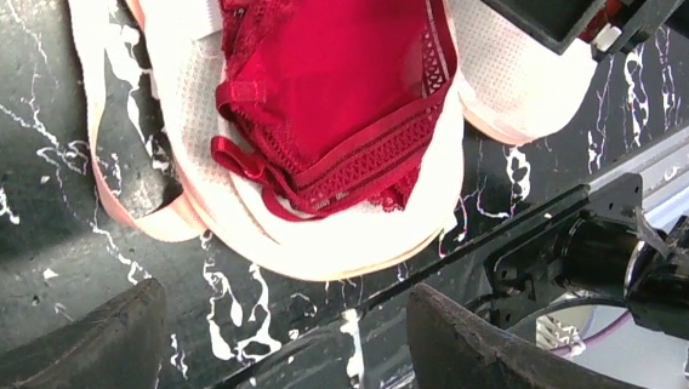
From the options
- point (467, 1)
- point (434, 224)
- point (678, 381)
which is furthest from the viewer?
point (678, 381)

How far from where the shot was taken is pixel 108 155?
230 millimetres

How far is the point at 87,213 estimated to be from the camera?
0.228 m

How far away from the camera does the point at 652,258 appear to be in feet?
1.296

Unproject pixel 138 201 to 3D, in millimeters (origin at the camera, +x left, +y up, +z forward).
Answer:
(98, -3, 242)

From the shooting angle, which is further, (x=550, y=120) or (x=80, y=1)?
(x=550, y=120)

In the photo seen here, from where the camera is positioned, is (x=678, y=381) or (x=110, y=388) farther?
(x=678, y=381)

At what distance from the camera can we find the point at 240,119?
21.2 cm

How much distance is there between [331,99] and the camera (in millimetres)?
256

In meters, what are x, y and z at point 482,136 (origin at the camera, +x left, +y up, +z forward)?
(-0.094, 0.039, 0.375)

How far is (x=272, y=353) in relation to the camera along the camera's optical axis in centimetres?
30.3

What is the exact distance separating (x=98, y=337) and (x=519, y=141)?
12.92 inches

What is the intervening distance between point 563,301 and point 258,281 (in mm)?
294

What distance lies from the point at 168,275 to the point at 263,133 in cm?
9.3

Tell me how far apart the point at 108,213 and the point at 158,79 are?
66 mm

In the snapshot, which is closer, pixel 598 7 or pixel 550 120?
pixel 598 7

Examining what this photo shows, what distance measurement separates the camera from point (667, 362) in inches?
24.71

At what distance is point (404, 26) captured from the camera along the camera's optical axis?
0.274 m

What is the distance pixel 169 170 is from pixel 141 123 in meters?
0.026

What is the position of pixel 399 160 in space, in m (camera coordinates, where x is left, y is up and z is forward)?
(-0.028, 0.017, 0.278)

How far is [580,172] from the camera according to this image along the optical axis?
45.5 centimetres

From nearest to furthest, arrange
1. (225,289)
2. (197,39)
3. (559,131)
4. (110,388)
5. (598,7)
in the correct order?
(110,388) → (598,7) → (197,39) → (225,289) → (559,131)

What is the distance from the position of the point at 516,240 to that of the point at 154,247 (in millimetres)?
281
